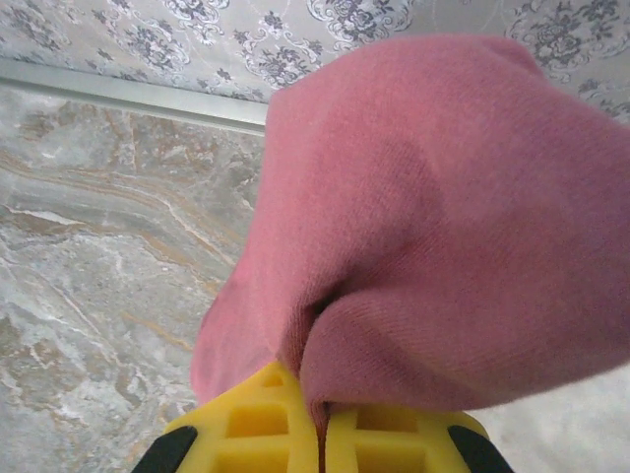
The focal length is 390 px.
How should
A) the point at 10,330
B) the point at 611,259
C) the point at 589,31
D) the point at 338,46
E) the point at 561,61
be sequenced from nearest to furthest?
the point at 611,259 < the point at 589,31 < the point at 561,61 < the point at 338,46 < the point at 10,330

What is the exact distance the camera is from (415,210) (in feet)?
0.22

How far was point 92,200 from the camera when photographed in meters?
0.32

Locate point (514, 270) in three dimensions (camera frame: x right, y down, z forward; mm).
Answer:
(31, 5, 60)

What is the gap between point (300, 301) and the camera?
70mm

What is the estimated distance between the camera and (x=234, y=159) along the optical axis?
31.6 cm

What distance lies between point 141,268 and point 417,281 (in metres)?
0.28

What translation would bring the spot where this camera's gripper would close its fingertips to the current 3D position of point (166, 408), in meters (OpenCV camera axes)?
(-0.106, 0.085, 0.176)

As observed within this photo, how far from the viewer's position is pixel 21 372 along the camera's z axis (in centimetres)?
28.6

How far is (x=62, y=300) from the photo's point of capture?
298mm

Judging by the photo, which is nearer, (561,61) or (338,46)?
(561,61)

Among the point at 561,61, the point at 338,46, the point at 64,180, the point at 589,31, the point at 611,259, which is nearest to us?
the point at 611,259

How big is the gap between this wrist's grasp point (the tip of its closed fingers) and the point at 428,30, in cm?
21.7

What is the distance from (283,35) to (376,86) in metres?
0.22

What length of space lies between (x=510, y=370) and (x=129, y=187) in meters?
0.33

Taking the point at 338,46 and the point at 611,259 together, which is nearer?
the point at 611,259

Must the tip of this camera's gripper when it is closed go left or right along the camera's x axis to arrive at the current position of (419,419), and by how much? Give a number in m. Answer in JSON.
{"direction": "right", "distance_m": 0.017}

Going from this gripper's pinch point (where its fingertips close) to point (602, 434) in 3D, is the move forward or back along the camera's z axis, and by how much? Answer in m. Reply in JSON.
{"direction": "forward", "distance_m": 0.132}

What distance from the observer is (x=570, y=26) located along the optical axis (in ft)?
0.66

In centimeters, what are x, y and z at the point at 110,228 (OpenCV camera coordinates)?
(-16.7, -0.7, 31.0)

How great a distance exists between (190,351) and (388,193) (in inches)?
9.92

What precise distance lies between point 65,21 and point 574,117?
0.38 meters

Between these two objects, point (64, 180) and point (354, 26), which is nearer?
point (354, 26)

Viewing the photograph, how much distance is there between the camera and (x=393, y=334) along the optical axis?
0.208 ft

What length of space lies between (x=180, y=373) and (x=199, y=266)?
79 millimetres

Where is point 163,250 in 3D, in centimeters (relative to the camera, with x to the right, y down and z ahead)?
(-11.9, 1.1, 30.0)

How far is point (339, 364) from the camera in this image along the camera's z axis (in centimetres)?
6.3
